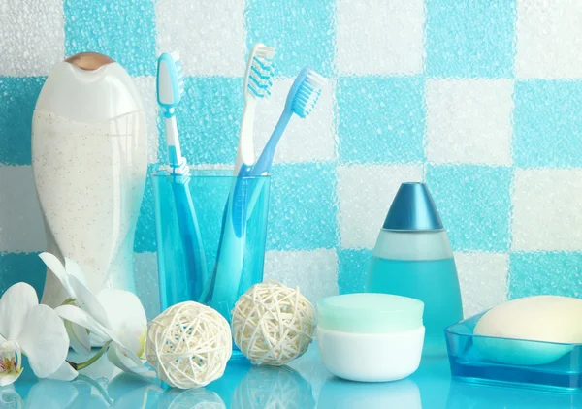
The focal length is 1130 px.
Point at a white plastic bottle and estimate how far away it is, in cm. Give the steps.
Position in the image: (90, 168)
Edges: (88, 53), (94, 290)
Size in pixels = √((94 − 88)² + (290 − 53)²) = 237 px
True size ≈ 15.2 cm
Distance from the camera = focal length × true size / size in pixels = 1130 × 15.2 / 237 = 72.5 cm
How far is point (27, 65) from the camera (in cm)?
80.3
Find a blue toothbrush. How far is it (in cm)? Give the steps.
Position in the image: (180, 174)
Edges: (165, 52), (196, 298)
Size in pixels = √((196 − 165)² + (298 − 52)²) = 248 px
True size ≈ 15.9 cm
Distance from the camera = focal length × true size / size in pixels = 1130 × 15.9 / 248 = 72.4 cm
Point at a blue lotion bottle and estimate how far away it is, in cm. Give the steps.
Position in the image: (418, 263)
Edges: (401, 185), (441, 354)
Size in pixels = √((441 − 401)² + (354 − 185)²) = 174 px
True size ≈ 11.3 cm
Distance from the camera = focal length × true size / size in pixels = 1130 × 11.3 / 174 = 73.4 cm
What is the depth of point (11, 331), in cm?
66.0
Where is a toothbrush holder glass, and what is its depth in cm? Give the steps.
Position in the image: (209, 235)
Edges: (205, 303), (212, 170)
Size in pixels = √((212 − 205)² + (303 − 170)²) = 133 px
True size ≈ 8.6 cm
Distance from the camera = focal length × true size / size in pixels = 1130 × 8.6 / 133 = 73.1 cm
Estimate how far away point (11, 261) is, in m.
0.813
